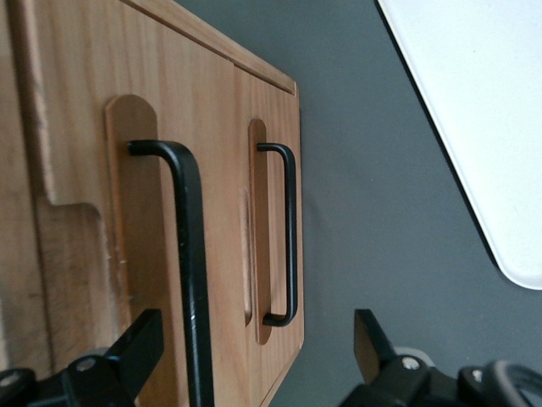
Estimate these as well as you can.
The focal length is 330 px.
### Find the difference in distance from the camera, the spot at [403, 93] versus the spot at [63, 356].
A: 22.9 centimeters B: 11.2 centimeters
A

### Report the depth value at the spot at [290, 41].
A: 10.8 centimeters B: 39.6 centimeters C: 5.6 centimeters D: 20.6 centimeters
B

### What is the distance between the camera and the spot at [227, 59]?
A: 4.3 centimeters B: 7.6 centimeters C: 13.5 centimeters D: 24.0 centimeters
D

